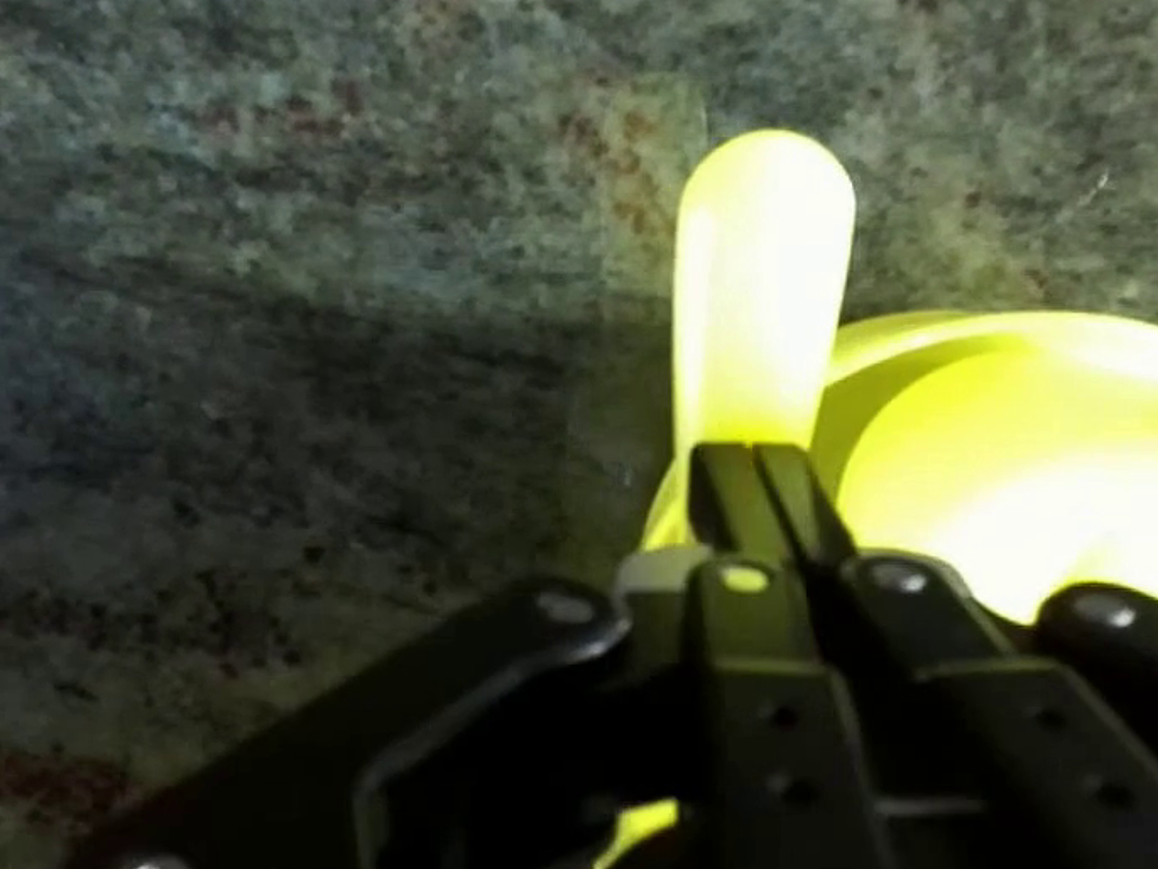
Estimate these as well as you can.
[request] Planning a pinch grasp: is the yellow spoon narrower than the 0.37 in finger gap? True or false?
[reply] False
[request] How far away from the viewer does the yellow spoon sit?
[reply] About 6.4 in
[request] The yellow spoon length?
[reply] About 1.6 in
